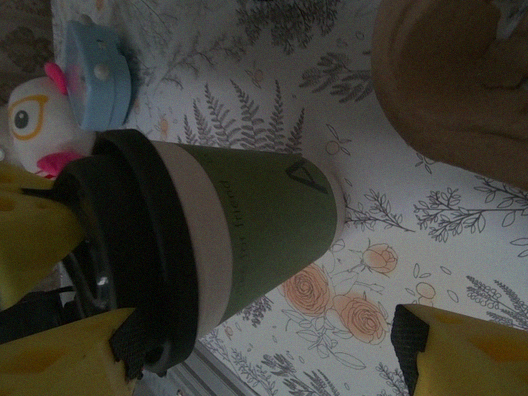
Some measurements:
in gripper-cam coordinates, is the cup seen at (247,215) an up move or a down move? Up, in the camera frame.
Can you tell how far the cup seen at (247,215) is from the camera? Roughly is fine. 4 in or so.
